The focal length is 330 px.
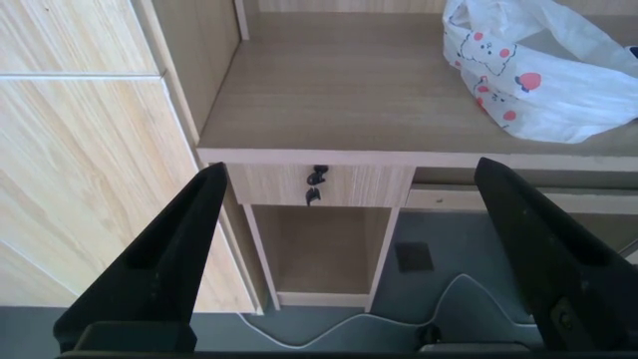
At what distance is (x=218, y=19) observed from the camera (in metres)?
0.539

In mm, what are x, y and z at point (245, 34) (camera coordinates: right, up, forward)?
(-144, 309, 654)

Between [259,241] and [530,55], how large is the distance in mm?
576

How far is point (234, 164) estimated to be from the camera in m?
0.501

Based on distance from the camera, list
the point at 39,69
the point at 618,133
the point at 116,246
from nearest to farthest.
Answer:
1. the point at 39,69
2. the point at 618,133
3. the point at 116,246

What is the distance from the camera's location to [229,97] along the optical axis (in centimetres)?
54.2

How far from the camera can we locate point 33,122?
43.5cm

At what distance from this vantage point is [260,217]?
0.699 meters

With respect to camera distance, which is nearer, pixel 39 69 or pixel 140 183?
pixel 39 69

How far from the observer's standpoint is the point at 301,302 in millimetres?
1015

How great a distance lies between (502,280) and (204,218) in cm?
121.8

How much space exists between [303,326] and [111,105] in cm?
82.9

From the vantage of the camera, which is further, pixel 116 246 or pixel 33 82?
pixel 116 246

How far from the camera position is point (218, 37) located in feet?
1.784

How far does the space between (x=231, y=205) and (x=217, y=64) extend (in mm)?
255

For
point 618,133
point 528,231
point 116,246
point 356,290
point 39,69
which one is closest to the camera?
point 528,231

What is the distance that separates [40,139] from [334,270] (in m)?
0.756

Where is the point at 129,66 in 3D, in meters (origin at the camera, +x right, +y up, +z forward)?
(-0.216, 0.140, 0.373)

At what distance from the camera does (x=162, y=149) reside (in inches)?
18.42

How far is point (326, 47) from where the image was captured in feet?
2.123

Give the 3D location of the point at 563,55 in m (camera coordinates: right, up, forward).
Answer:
(0.434, 0.233, 0.567)

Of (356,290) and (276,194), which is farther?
(356,290)

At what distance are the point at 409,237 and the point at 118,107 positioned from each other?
100.3 cm
